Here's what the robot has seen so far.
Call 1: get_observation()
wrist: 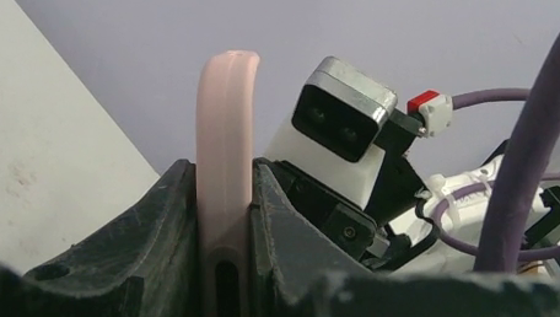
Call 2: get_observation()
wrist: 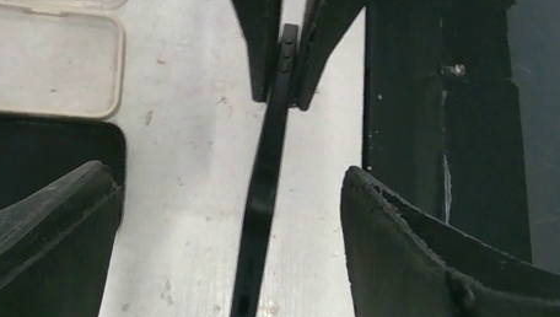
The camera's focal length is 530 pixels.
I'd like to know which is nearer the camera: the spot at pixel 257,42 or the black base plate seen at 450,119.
the spot at pixel 257,42

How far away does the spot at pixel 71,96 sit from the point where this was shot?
0.342m

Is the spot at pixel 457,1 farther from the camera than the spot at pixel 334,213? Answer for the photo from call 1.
yes

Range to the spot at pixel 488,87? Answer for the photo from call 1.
0.808m

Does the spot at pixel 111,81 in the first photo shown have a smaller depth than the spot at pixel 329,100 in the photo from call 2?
no

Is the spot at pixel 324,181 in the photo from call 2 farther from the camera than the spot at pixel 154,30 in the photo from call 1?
no

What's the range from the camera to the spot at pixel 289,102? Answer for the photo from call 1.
0.792m

